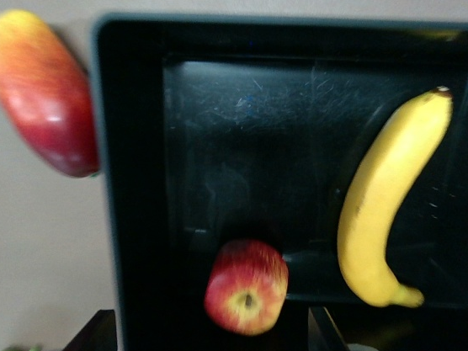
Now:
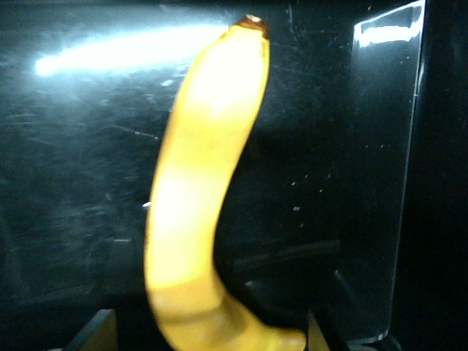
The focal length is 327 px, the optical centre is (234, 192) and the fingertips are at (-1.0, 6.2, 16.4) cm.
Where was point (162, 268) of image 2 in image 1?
[363, 229]
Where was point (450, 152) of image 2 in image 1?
out of view
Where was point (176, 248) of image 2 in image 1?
[373, 218]
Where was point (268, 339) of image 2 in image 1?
[400, 290]
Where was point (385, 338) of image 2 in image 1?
out of view
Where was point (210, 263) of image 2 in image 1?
[387, 231]
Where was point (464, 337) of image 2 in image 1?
out of view
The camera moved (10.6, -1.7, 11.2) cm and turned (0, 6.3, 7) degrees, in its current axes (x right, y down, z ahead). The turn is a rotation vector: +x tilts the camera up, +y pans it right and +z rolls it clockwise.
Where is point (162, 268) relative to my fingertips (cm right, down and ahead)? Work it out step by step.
In image 1: (363, 229)
Lens distortion: small
Without the rotation = (363, 229) rotated by (0, -6.3, -7) degrees = (326, 214)
Parallax in x = 326 - 162 = 164 px
Pixels from centre = 326 - 234 = 92 px
Depth = (focal length · move right - pixels from centre · move ahead) / parallax = (327 · 10.6 - 92 · 11.2) / 164 = (3466.2 - 1030.4) / 164 = 2435.8 / 164 = 14.9 cm
Right of the camera = (x - centre x) · depth / focal length = (162 - 234) · 14.9 / 327 = -3.3 cm
Down from the camera = (y - centre y) · depth / focal length = (268 - 192) · 14.9 / 327 = 3.5 cm
From the fingertips = (right, down, depth) - fingertips = (-3.3, 3.5, 14.9) - (-1.0, 6.2, 16.4) = (-2.3, -2.7, -1.5) cm
Between the fingers? no
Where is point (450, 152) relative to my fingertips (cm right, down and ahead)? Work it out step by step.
In image 1: out of view, so can't triangulate
Estimated depth ≈ 16.0 cm
Right of the camera = (x - centre x) · depth / focal length = (450 - 234) · 16.0 / 327 = 10.6 cm
Down from the camera = (y - centre y) · depth / focal length = (152 - 192) · 16.0 / 327 = -2.0 cm
From the fingertips = (right, down, depth) - fingertips = (10.6, -2.0, 16.0) - (-1.0, 6.2, 16.4) = (11.6, -8.2, -0.4) cm
Between the fingers? no
